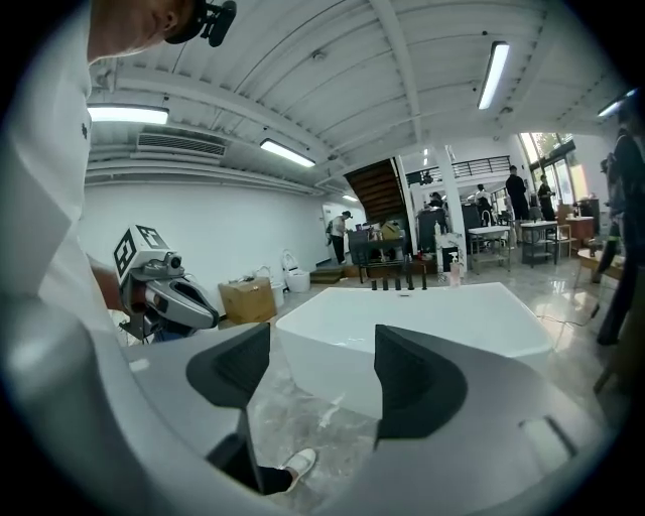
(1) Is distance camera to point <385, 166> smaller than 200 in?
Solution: Yes
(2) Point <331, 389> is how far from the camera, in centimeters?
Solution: 76.2 cm
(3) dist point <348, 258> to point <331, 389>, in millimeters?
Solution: 3868 mm
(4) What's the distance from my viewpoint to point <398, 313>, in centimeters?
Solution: 108.9 cm
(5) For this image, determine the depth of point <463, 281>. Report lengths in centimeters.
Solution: 203.0 cm
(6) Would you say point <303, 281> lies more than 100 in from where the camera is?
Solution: Yes
